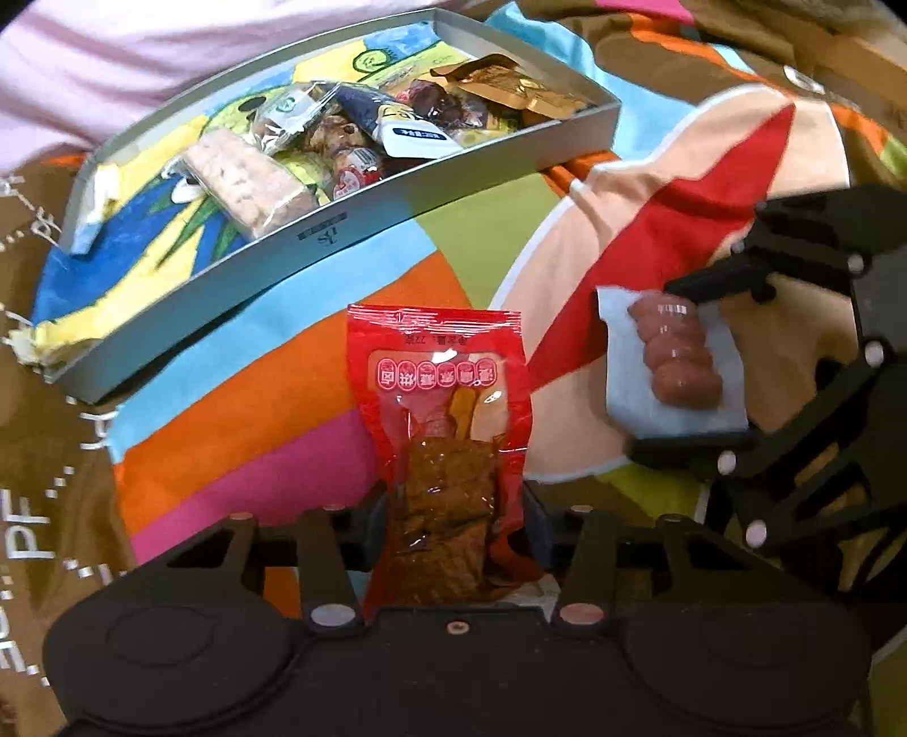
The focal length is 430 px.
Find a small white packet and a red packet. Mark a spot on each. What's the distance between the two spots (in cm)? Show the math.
Small white packet: at (631, 402), depth ≈ 15.5 cm
Red packet: at (439, 382), depth ≈ 14.6 cm
Difference in the image plane ≈ 7.4 cm
Depth difference = 15.5 - 14.6 = 0.9 cm
Total distance = √(difference in the image plane² + depth difference²) = √(7.4² + 0.9²) = 7.5 cm
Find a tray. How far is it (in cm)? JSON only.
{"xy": [398, 198], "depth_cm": 17.6}
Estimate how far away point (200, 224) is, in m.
0.203
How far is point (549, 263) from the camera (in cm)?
19.5
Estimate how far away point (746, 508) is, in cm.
10.5
